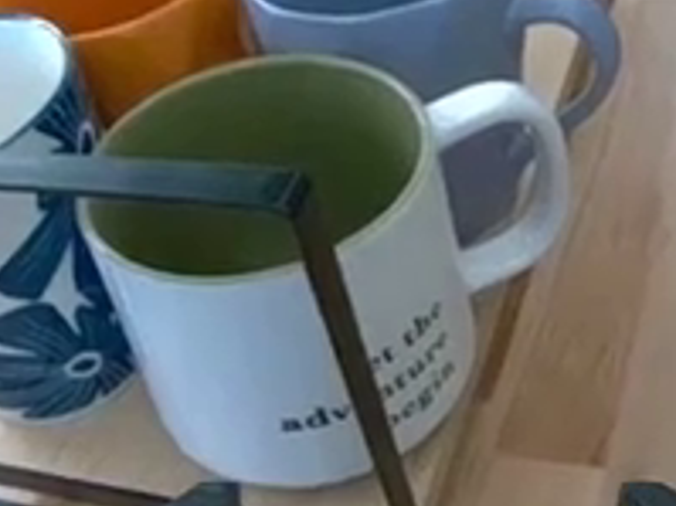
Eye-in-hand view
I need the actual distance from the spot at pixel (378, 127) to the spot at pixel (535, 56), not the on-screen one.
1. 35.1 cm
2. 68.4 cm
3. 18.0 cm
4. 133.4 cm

3. 18.0 cm

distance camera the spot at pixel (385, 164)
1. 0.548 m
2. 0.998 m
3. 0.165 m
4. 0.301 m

4. 0.301 m

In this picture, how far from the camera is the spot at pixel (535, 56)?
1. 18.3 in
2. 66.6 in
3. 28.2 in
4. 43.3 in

1. 18.3 in

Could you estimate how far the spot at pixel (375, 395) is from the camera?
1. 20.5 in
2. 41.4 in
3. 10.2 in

3. 10.2 in

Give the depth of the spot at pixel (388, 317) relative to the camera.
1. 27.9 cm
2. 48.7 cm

1. 27.9 cm

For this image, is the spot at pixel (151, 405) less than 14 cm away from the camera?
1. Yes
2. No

2. No

